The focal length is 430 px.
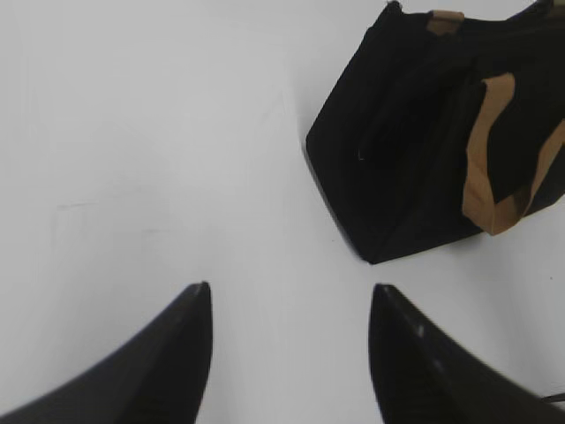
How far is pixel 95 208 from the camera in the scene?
16.21 inches

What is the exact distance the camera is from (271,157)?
0.47 meters

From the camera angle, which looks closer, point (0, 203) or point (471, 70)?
point (471, 70)

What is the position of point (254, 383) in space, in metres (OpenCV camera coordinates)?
(-0.024, 0.147, 0.348)

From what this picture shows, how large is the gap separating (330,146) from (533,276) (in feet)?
0.77

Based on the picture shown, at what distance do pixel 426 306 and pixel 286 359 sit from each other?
13.7 centimetres

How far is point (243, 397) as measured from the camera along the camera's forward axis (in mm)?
342

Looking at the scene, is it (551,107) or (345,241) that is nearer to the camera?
(551,107)

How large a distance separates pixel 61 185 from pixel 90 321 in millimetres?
142

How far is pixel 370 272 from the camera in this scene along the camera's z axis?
1.342ft

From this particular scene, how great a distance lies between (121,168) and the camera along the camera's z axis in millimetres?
441

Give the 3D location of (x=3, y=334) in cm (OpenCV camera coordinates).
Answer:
(-21.8, 10.4, 33.8)

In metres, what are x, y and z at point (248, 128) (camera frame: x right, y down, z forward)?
(-0.042, -0.081, 0.493)

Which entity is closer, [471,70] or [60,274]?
[471,70]

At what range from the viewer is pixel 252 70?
1.793 feet

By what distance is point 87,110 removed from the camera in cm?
47.6

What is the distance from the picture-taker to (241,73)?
0.54 metres

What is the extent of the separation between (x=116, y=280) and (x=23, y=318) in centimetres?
7.3

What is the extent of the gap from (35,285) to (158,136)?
189 mm

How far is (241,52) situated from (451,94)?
1.148ft

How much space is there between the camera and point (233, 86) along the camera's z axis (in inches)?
20.79
